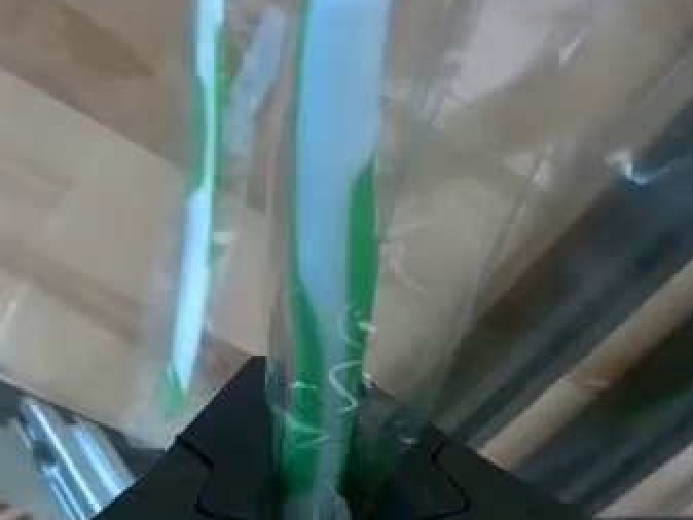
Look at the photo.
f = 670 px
Point [15, 270] — depth? -> Around 7.2 inches.
What distance separates point [482, 323] from the camera? -> I'd say 8.2 inches.
Is it more than 3 inches from the camera to point [451, 33]? -> Yes
Would you say point [190, 153] or point [494, 319] is farther from the camera? -> My answer is point [494, 319].
distance point [515, 130] and point [482, 323] -> About 2.3 inches.
